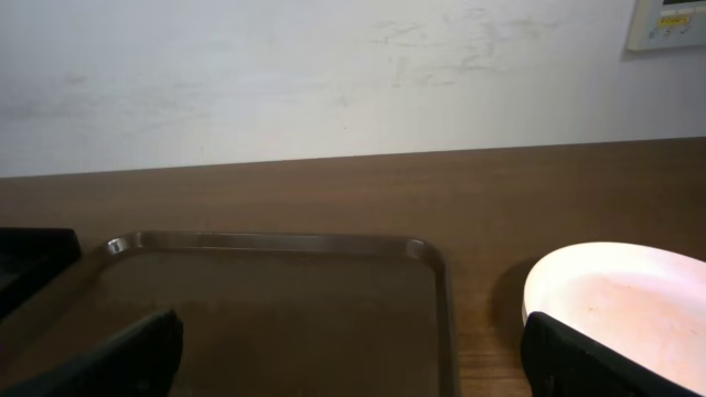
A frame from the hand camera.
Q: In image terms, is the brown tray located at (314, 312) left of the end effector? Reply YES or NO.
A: YES
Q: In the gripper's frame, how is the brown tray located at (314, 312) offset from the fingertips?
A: left 1.3 in, down 6.3 in, forward 7.1 in
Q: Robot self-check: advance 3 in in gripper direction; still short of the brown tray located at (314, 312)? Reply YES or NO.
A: YES
